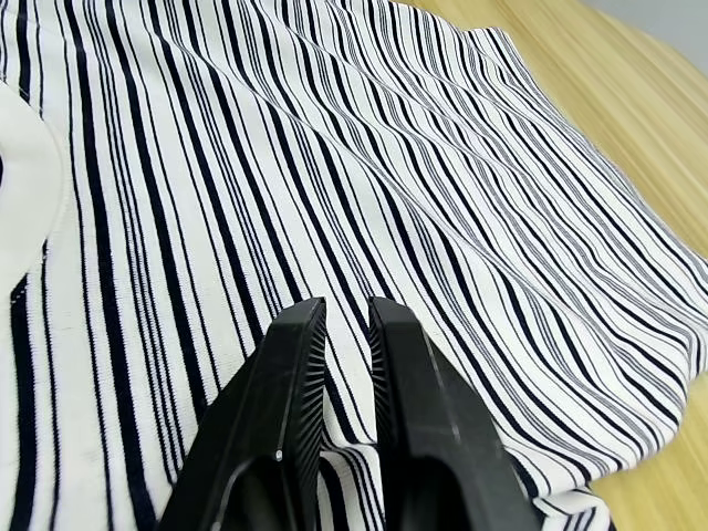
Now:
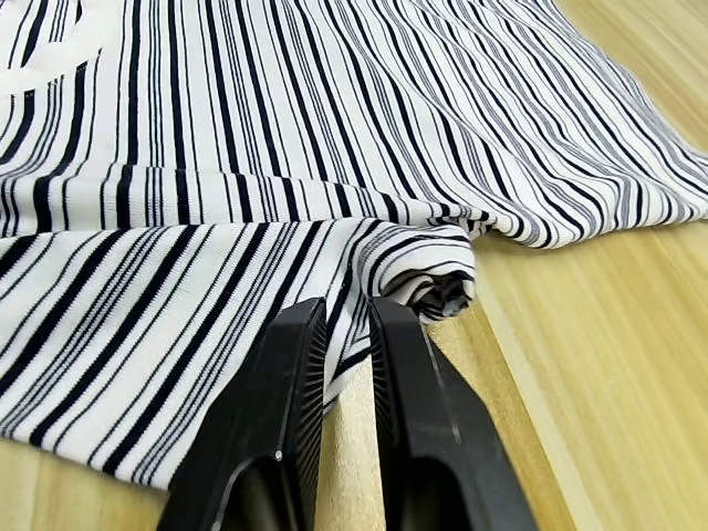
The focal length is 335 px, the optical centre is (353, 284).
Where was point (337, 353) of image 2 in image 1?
hidden
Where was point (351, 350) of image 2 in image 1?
hidden
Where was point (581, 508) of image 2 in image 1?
out of view
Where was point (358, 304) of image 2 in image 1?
hidden
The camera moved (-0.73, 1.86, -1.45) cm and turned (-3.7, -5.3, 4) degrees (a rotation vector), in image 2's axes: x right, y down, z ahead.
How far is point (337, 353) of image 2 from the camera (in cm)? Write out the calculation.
Match in image 1: hidden, so can't triangulate
Depth by eye ≈ 10.7 cm
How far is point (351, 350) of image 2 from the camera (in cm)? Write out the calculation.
Match in image 1: hidden, so can't triangulate
Depth by eye ≈ 10.8 cm
